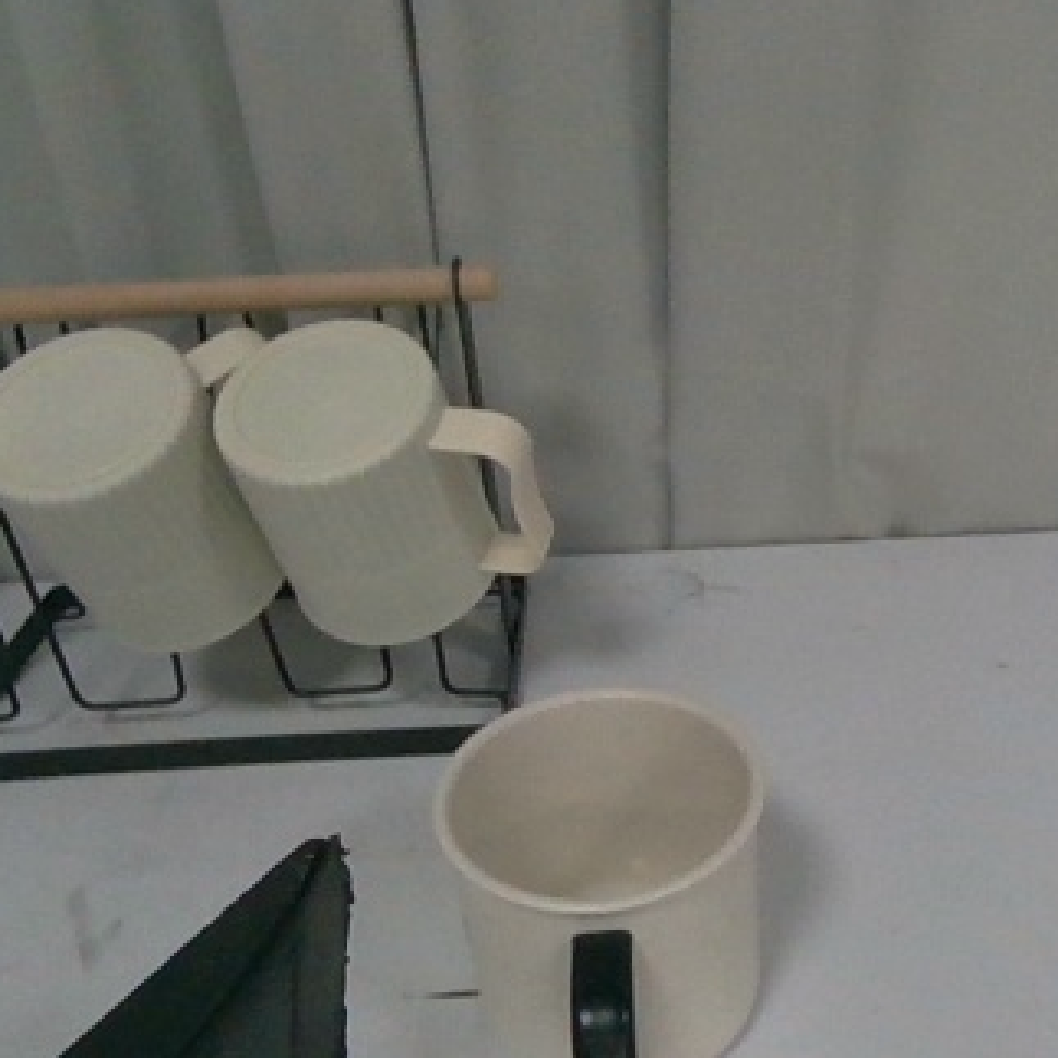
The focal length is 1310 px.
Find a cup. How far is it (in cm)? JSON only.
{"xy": [601, 813], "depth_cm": 43.3}
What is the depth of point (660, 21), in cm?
49.3
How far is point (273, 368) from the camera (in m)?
0.433
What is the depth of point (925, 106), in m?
0.512
